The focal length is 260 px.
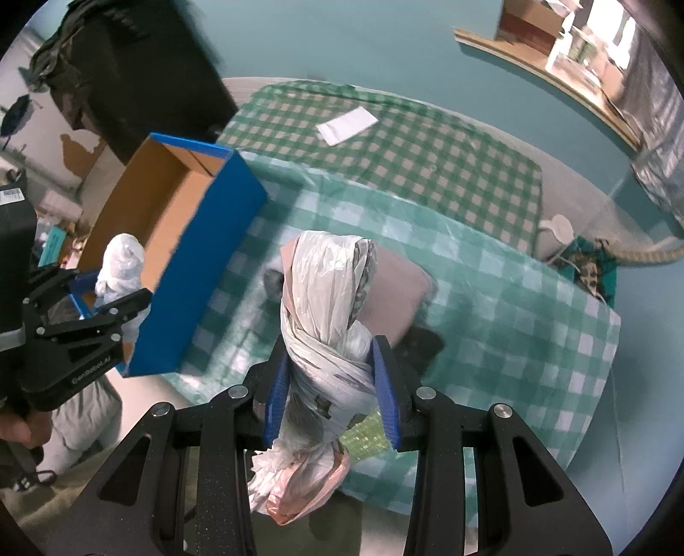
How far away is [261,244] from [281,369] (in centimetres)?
29.0

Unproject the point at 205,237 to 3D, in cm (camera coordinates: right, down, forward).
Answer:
(-14.9, -4.7, 28.8)

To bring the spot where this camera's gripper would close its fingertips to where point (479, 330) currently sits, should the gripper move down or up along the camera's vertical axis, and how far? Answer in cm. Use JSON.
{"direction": "down", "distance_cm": 3.0}

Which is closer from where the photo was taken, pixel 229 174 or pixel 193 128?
pixel 229 174

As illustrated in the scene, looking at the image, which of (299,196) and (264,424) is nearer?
(264,424)

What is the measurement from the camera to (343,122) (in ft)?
2.600

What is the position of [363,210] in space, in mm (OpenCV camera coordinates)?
(43, -89, 345)

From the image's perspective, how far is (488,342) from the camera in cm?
28.0

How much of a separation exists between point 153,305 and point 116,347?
141mm

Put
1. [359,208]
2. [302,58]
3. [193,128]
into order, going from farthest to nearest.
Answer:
1. [193,128]
2. [302,58]
3. [359,208]

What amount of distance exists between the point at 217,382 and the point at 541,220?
1.078 m

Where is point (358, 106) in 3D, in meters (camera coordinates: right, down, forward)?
(0.095, -0.602, 0.793)

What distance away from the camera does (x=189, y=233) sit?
25.7cm

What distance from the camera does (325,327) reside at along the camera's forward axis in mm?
95

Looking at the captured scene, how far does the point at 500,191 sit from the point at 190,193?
0.815 m

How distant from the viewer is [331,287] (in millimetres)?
92

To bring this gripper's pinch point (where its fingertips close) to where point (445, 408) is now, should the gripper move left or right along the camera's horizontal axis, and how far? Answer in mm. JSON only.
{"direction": "right", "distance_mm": 32}

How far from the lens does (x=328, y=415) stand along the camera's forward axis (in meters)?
0.095

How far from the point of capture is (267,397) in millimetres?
73

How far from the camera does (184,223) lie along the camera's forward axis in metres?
0.388

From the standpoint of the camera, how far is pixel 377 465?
0.263m

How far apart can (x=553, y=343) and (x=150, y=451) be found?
418mm

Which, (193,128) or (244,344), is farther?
(193,128)

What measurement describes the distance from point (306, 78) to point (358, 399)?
1.090 m

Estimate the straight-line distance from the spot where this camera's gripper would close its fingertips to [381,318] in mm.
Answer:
141

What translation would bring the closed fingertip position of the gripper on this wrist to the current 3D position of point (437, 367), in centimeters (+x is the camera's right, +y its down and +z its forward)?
(12.5, 7.2, 15.5)

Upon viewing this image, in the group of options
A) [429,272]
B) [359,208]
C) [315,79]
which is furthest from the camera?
[315,79]
